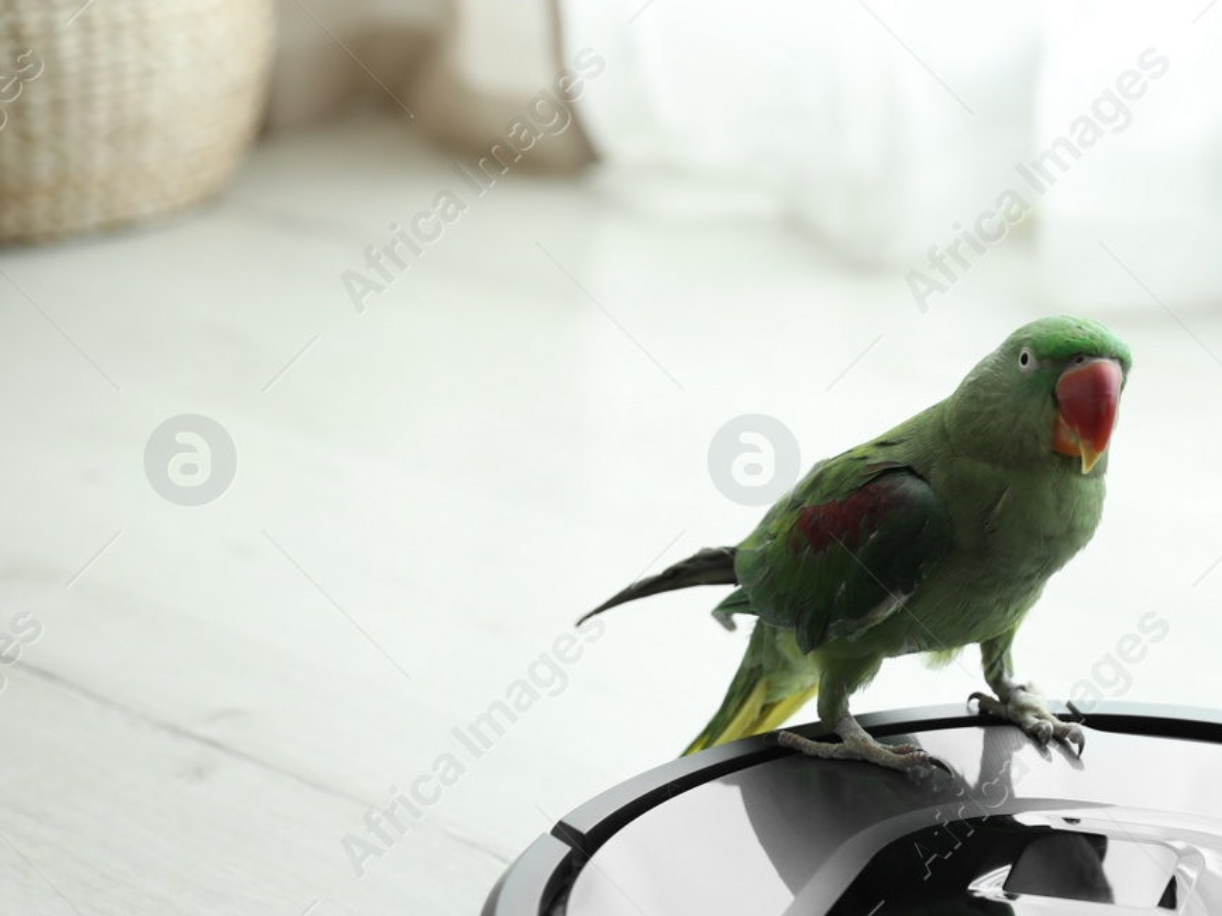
Input: The green parrot near (921, 547) — depth? Answer in meters. Just the number.
Output: 1.091
